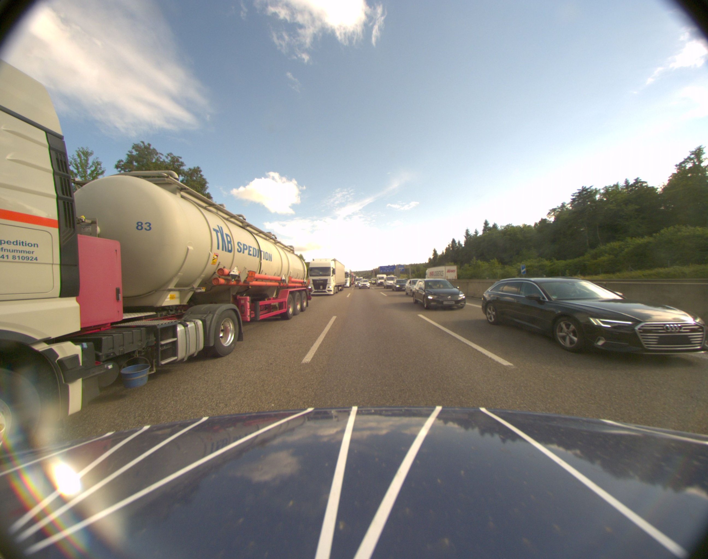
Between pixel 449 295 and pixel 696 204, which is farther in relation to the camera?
pixel 696 204

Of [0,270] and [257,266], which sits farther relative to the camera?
[257,266]

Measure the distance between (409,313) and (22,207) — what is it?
11133mm

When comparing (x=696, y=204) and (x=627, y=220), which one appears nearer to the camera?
(x=696, y=204)

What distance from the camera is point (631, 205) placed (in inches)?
2643

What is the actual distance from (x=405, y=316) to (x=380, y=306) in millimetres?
4156

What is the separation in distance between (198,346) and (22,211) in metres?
2.90

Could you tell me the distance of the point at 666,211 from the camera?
7353cm

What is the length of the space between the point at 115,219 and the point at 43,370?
2.54m

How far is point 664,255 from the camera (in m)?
29.5

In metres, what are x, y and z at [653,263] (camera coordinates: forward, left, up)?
(31.76, -38.05, 2.39)

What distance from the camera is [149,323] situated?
14.1 ft

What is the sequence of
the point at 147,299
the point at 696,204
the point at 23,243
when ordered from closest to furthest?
the point at 23,243
the point at 147,299
the point at 696,204

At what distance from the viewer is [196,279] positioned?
4.94 metres

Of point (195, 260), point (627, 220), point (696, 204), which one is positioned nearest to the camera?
point (195, 260)

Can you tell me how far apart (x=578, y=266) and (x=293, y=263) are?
52618 millimetres

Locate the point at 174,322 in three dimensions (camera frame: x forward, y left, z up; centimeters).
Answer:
(490, 356, -80)

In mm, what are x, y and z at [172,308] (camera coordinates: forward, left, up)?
(4896, 3608, -524)

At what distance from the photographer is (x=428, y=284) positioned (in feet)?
42.8

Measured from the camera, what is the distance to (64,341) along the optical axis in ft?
7.95

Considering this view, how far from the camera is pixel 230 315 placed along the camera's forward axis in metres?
5.45

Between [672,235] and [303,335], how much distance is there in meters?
46.5

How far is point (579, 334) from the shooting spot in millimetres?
4652
